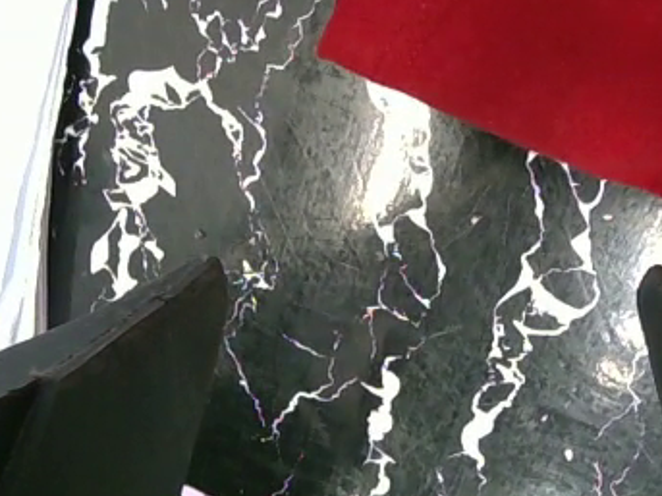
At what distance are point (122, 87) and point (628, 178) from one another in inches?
6.42

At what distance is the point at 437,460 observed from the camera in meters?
0.263

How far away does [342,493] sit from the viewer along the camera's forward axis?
0.929 feet

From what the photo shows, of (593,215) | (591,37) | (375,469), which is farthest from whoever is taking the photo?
(375,469)

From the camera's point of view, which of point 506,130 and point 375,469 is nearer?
point 506,130

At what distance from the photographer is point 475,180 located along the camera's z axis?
22.2cm

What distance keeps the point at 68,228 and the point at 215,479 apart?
0.109m

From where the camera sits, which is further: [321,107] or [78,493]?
[321,107]

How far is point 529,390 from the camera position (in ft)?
0.790

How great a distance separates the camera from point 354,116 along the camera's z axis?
0.229 metres

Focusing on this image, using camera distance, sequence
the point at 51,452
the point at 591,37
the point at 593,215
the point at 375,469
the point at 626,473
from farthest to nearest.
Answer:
the point at 375,469 > the point at 626,473 > the point at 593,215 > the point at 591,37 > the point at 51,452

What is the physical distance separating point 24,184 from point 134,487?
19.0 cm

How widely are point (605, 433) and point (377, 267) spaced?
0.091 metres

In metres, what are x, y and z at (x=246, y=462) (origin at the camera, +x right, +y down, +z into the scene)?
(-0.030, 0.079, 0.294)

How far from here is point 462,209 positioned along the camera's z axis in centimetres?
22.7

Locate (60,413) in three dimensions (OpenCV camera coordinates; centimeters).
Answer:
(-3.0, 1.9, 9.2)

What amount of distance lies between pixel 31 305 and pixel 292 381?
0.327ft

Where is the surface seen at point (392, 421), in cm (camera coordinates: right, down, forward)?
(2.2, 6.0, 26.4)

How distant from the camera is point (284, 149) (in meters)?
0.241

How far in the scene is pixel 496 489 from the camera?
0.850 feet

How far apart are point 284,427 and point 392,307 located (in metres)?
0.067

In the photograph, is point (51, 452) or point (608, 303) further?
point (608, 303)

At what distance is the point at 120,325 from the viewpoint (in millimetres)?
114
